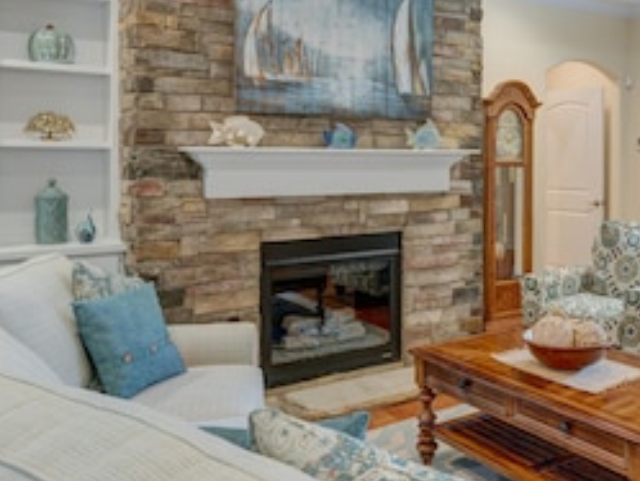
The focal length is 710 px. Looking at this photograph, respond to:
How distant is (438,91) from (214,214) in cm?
166

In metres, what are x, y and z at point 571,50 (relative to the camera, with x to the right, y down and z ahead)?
(2.16, -1.65, 5.73)

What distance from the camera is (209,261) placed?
418 cm

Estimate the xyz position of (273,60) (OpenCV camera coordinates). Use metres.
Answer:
(-0.23, -1.04, 4.19)

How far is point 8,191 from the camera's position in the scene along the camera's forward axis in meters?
4.22

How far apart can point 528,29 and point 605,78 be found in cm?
129

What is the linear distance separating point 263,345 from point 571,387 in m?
2.27

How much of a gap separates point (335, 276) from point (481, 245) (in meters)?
1.18

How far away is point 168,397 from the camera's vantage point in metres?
2.73

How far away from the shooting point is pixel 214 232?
418cm

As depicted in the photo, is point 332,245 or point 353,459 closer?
point 353,459

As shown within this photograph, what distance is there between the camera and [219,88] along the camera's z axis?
13.6 ft

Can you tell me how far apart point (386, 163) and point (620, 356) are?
6.96ft

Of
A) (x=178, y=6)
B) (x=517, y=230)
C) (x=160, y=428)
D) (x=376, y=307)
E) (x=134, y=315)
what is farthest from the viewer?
(x=517, y=230)

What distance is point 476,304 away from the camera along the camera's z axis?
496cm

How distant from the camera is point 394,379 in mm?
4451

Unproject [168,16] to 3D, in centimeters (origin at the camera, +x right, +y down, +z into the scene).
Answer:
(-75, -118, 396)

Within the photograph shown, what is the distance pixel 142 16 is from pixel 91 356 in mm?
1897

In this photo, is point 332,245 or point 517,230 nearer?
point 332,245

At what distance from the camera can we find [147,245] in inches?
160

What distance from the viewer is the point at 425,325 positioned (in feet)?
15.7

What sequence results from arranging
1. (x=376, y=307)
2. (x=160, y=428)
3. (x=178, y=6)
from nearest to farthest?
(x=160, y=428)
(x=178, y=6)
(x=376, y=307)

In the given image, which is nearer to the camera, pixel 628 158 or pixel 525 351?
pixel 525 351
